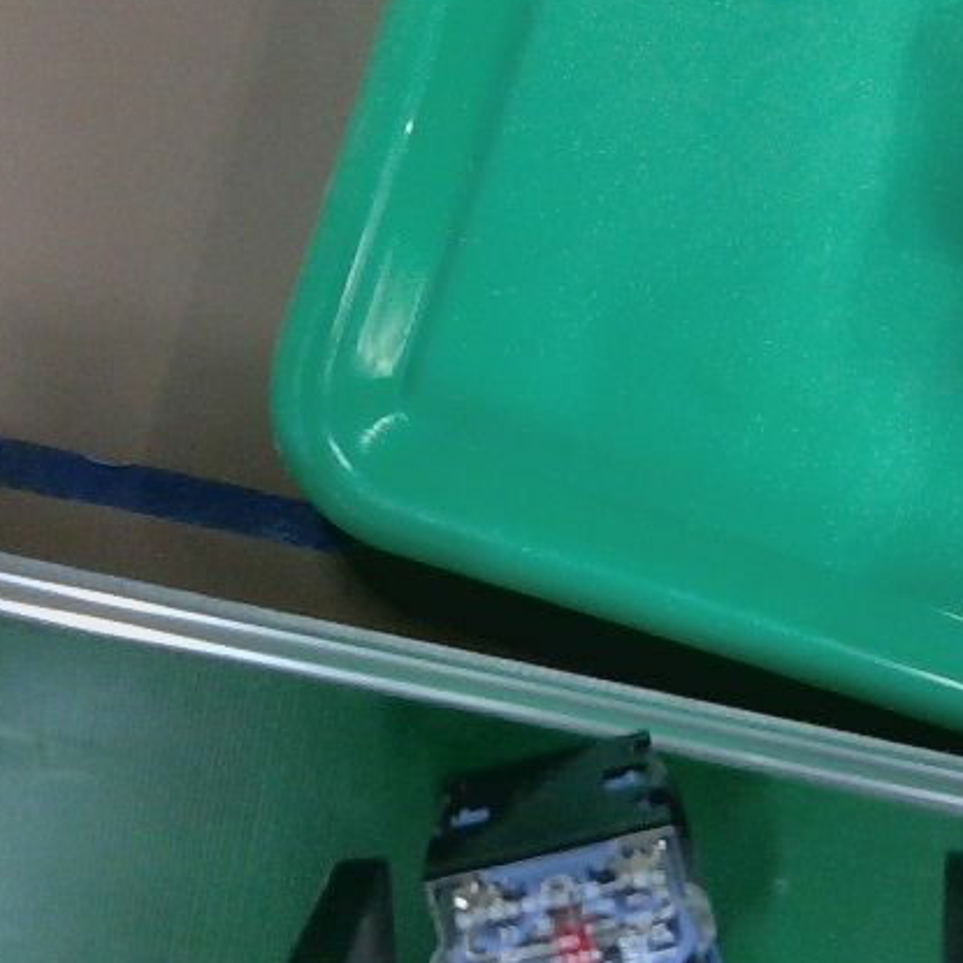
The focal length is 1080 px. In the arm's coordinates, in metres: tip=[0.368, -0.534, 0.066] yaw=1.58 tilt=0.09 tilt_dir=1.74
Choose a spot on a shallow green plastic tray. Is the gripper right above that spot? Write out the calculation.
Shallow green plastic tray: pixel (662, 349)
Spot straight below the gripper: (662, 894)
Error right in the picture ≈ 0.013 m
Error up in the picture ≈ 0.084 m
Picture right, in the arm's axes = (cos(yaw), sin(yaw)) = (cos(1.58), sin(1.58)) = (-0.009, 1.000)
Picture up, in the arm's axes = (-sin(yaw), cos(yaw)) = (-1.000, -0.009)
Move = error right × picture right + error up × picture up = 0.013 × (-0.009, 1.000) + 0.084 × (-1.000, -0.009) = (-0.084, 0.012) m
Target = tip + move = (0.368, -0.534) + (-0.084, 0.012) = (0.284, -0.522) m
Distance to move = √((-0.084)² + 0.012²) = 0.085 m
Lined up (within 0.02 m)? 0.085 ≥ 0.02, so no
